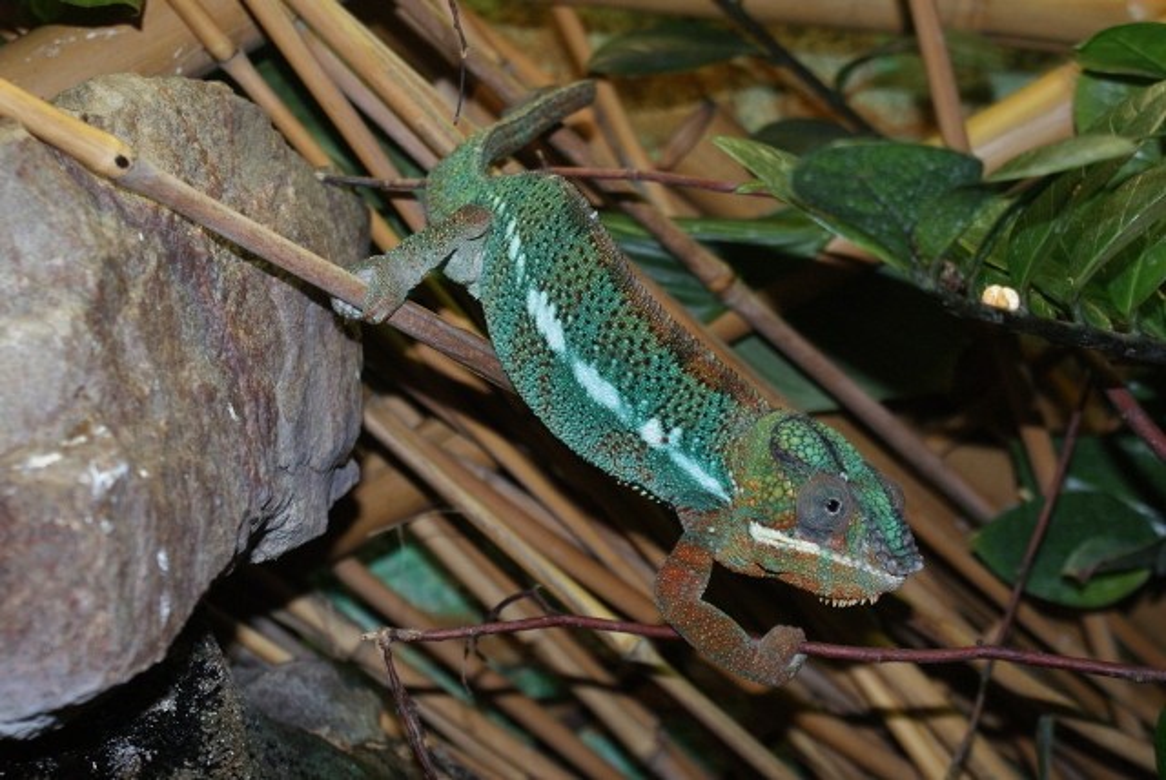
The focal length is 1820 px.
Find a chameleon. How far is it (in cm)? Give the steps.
Position in the image: (651, 394)
Edges: (432, 170), (842, 602)
Apparent size = sqrt((842 - 432)**2 + (602 - 170)**2) = 596 px
True size ~ 17.4 cm
Distance from the camera = focal length * true size / apparent size = 1820 * 17.4 / 596 = 53.1 cm
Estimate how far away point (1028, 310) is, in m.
0.502
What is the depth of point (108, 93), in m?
0.487
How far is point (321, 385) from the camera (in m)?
0.559
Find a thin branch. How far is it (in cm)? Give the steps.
Position in the image: (1024, 578)
Edges: (955, 775), (1090, 385)
Apparent size = sqrt((1090 - 955)**2 + (775 - 385)**2) = 413 px
True size ~ 15.2 cm
Distance from the camera = focal length * true size / apparent size = 1820 * 15.2 / 413 = 67.0 cm
